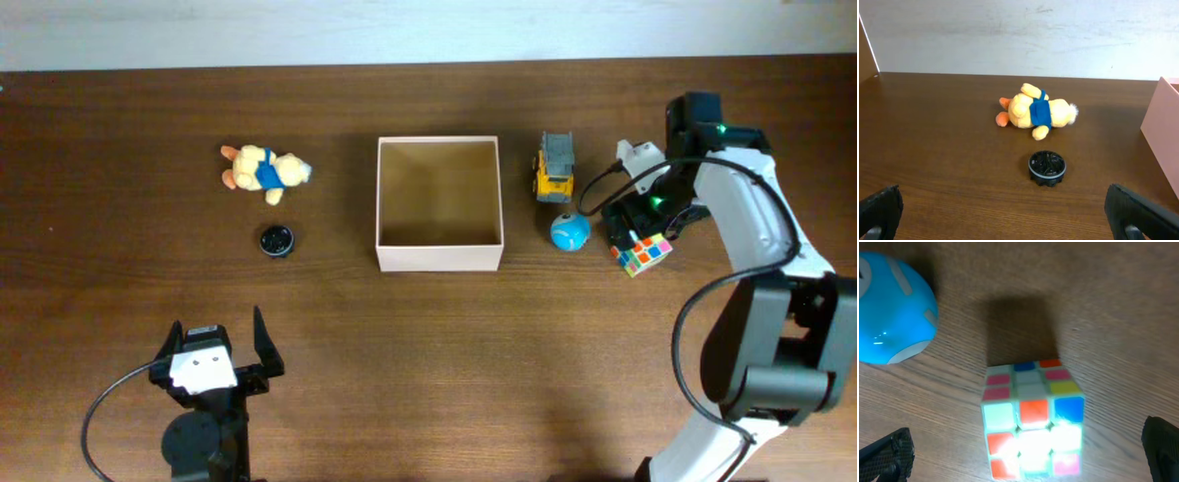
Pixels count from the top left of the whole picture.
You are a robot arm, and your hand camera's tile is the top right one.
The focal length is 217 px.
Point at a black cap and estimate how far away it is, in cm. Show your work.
Position in the image: (1047, 167)
Edge pixels: (1029, 169), (1065, 169)
Size in the image = 1065 - 1029 = 36 px
Real size: about 5.0 cm
Depth = focal length * real size / size in the image = 217 * 5.0 / 36 = 30.1 cm
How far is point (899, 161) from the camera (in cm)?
35.0
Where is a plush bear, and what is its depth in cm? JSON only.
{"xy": [1036, 112], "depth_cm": 37.3}
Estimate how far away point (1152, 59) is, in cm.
52.9
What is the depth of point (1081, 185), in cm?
29.7
